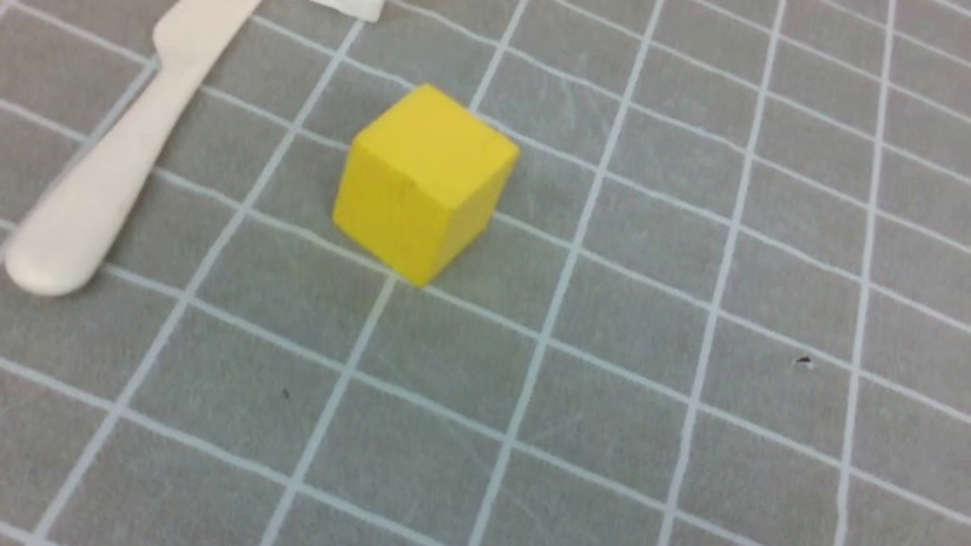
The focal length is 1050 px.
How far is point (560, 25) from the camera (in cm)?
39.4
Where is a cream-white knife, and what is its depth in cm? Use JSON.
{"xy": [61, 244], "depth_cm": 27.8}
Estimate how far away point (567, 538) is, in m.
0.279
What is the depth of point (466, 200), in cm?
28.8
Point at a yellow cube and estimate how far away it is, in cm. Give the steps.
Pixel: (428, 169)
Opposite edges: (371, 250), (471, 113)
Apparent size = √((471 - 371)² + (250 - 113)²) = 170 px
Actual size ≈ 4.9 cm
Depth = focal length × actual size / apparent size = 1050 × 4.9 / 170 = 30.3 cm
